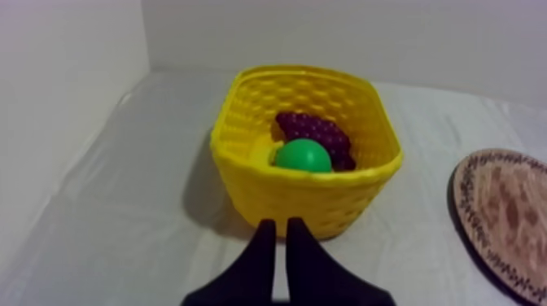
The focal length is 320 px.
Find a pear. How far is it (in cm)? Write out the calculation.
Position in the image: (303, 155)
Opposite edges: (277, 151), (329, 158)
Span in pixels = sqrt((329 - 277)**2 + (158 - 151)**2) = 52 px
Actual span ~ 6.3 cm
Distance from the camera = focal length * actual span / span in pixels = 320 * 6.3 / 52 = 38.8 cm
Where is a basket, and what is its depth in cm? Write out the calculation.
Position in the image: (310, 199)
Opposite edges: (210, 144), (401, 159)
Span in pixels = sqrt((401 - 210)**2 + (159 - 144)**2) = 192 px
Actual span ~ 18.2 cm
Distance from the camera = focal length * actual span / span in pixels = 320 * 18.2 / 192 = 30.3 cm
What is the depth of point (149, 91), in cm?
62.7
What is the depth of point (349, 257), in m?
0.32
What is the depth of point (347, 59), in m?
0.63
